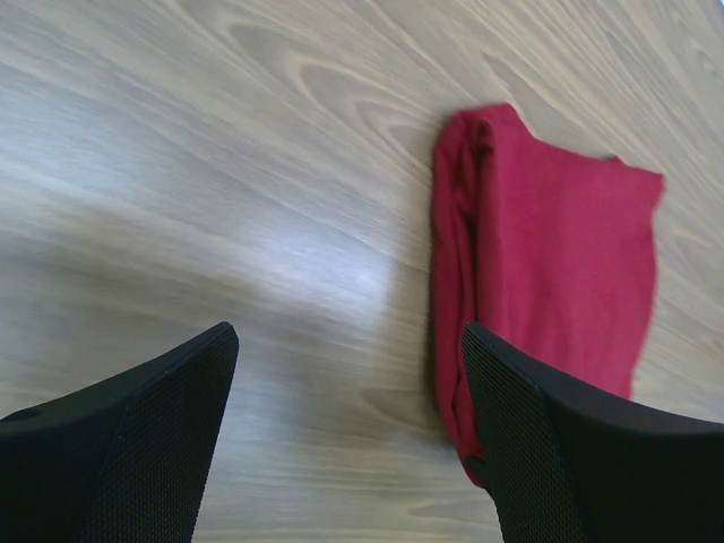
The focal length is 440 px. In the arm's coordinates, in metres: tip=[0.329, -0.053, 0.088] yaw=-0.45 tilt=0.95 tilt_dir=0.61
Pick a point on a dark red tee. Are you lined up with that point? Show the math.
Dark red tee: at (554, 260)
Spot straight below the gripper: (261, 297)
Offset right in the image ≈ 0.205 m
Offset up in the image ≈ 0.009 m
Image right, in the arm's axes = (cos(yaw), sin(yaw)) = (cos(-0.45), sin(-0.45)) = (0.900, -0.435)
Image up, in the arm's axes = (-sin(yaw), cos(yaw)) = (0.435, 0.900)
Move = offset right · image right + offset up · image up = 0.205 · (0.900, -0.435) + 0.009 · (0.435, 0.900) = (0.188, -0.081) m
Target = tip + move = (0.329, -0.053) + (0.188, -0.081) = (0.517, -0.134) m
Distance to move = √(0.188² + (-0.081)²) = 0.205 m
Lined up (within 0.02 m)? 0.205 ≥ 0.02, so no
